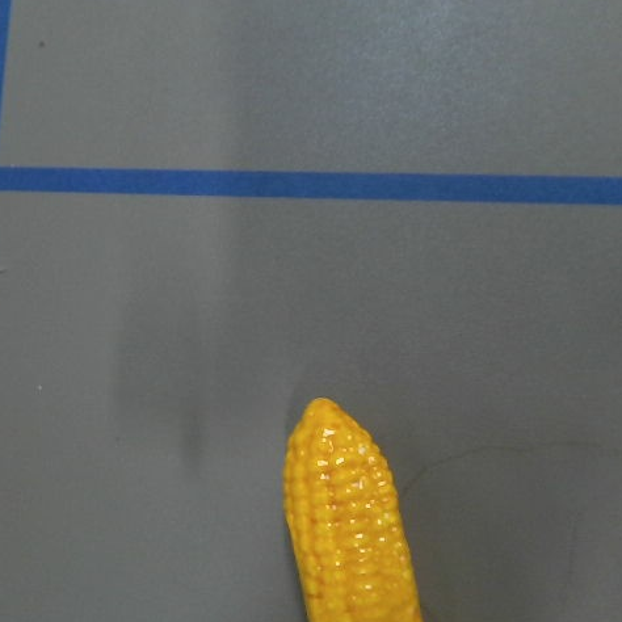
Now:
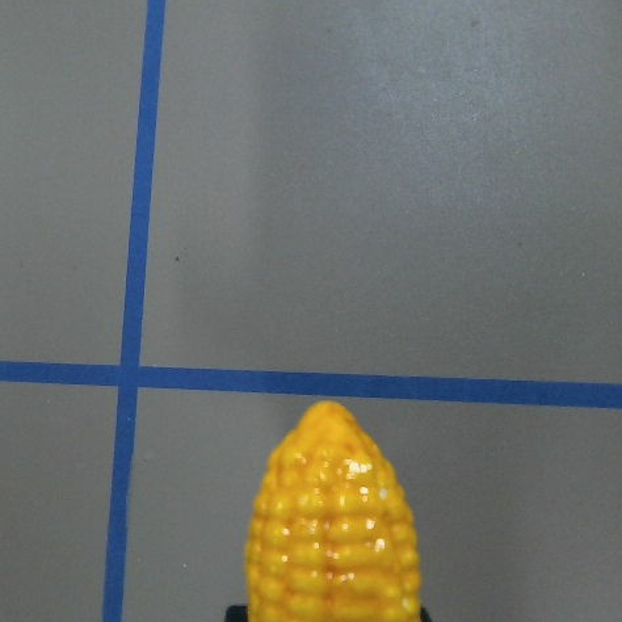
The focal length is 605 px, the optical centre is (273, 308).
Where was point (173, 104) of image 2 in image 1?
out of view
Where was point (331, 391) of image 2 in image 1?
[210, 190]
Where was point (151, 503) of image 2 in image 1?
[5, 319]
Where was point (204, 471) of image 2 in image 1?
[65, 283]
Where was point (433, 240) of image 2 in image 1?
[330, 20]
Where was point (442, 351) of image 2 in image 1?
[335, 143]
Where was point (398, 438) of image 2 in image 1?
[282, 241]
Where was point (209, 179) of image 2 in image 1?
out of view
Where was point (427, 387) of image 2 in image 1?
[316, 184]
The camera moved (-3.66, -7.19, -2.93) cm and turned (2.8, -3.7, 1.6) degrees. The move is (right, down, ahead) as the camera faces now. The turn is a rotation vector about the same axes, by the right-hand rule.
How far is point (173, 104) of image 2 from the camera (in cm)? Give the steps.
In image 1: out of view, so can't triangulate
Depth by eye ≈ 30.2 cm
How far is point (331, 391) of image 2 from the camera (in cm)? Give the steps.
In image 1: (210, 190)
Lens distortion: small
Corrected for the turn = (210, 190) rotated by (-2.8, 3.7, -1.6) degrees = (247, 222)
Parallax in y = 222 - 391 = -169 px
Pixels from centre = 222 - 308 = -86 px
Depth = (focal length * move down - pixels from centre * move ahead) / parallax = (605 * (-7.19) - (-86) * (-2.93)) / (-169) = (-4349.95 - 251.98) / (-169) = -4601.93 / (-169) = 27.2 cm
